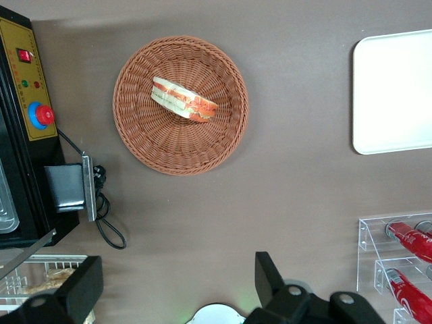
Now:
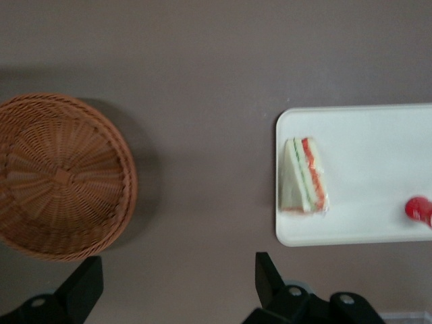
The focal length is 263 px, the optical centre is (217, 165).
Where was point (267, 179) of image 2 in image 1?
[345, 100]
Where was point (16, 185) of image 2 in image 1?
[145, 119]
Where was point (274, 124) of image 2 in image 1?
[351, 52]
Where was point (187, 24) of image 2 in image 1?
out of view
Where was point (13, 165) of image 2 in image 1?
[142, 103]
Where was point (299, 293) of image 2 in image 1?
on the gripper
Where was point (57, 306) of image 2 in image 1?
on the gripper
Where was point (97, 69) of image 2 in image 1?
[205, 16]
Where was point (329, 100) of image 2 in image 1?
[397, 27]
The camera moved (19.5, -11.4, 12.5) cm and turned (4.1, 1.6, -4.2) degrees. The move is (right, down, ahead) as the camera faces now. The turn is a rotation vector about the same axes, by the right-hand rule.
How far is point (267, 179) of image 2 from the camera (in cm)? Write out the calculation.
Match in image 1: (345, 100)
Lens distortion: small
Without the rotation = (345, 100) rotated by (-4.1, -1.6, 4.2) degrees = (338, 129)
Shift in x = 338 − 267 = 71 px
Pixels from centre = 338 − 217 = 121 px
Depth = (focal length × move right − pixels from centre × move ahead) / shift = (263 × 19.5 − 121 × 12.5) / 71 = (5128.5 − 1512.5) / 71 = 3616 / 71 = 50.9 cm
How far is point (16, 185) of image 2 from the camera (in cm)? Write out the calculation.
Match in image 1: (145, 119)
Lens distortion: small
Without the rotation = (145, 119) rotated by (-4.1, -1.6, 4.2) degrees = (141, 133)
Shift in x = 141 − 16 = 125 px
Pixels from centre = 141 − 217 = -76 px
Depth = (focal length × move right − pixels from centre × move ahead) / shift = (263 × 19.5 − (-76) × 12.5) / 125 = (5128.5 − (-950)) / 125 = 6078.5 / 125 = 48.6 cm
